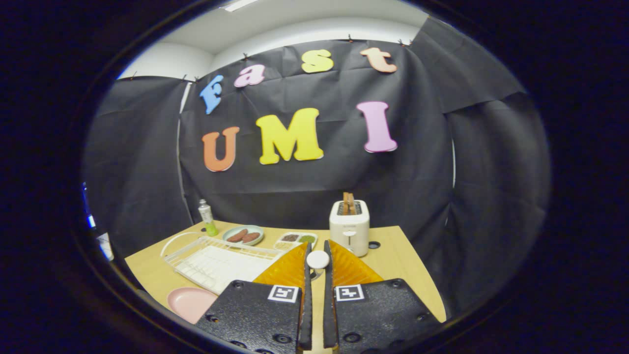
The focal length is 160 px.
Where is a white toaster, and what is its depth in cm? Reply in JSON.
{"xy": [349, 226], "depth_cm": 42.9}
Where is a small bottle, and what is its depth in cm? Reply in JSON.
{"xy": [206, 216], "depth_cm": 56.5}
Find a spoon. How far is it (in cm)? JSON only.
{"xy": [318, 259], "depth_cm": 9.5}
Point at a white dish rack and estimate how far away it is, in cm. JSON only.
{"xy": [216, 263], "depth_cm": 37.3}
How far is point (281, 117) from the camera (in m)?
0.673
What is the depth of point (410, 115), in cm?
58.0
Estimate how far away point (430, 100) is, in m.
0.528
